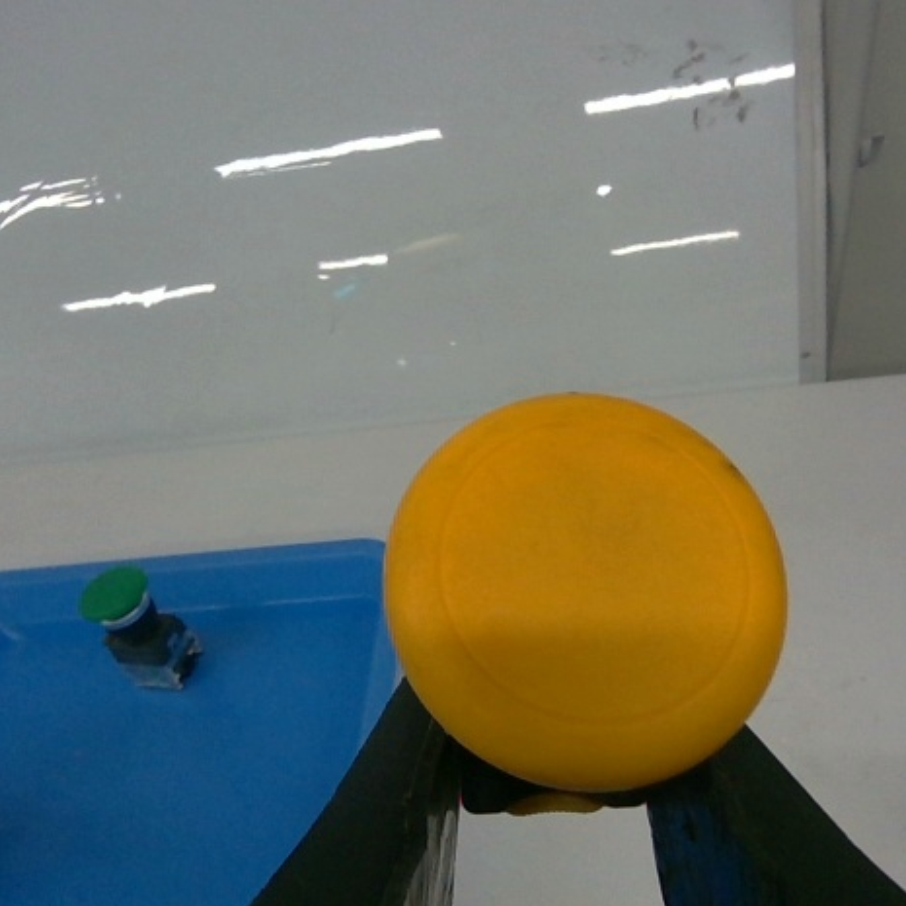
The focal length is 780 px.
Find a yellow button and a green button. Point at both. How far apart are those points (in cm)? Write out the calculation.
Yellow button: at (587, 569), depth ≈ 7.0 cm
Green button: at (115, 593), depth ≈ 42.2 cm
Offset across the image ≈ 21.4 cm
Depth offset = 42.2 − 7.0 = 35.2 cm
Straight-line distance = √(offset across the image² + depth offset²) = √(21.4² + 35.2²) = 41.2 cm
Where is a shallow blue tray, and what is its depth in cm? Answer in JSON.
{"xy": [119, 807], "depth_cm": 40.7}
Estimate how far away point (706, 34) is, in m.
0.527
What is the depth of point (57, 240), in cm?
62.9
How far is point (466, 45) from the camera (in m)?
0.544
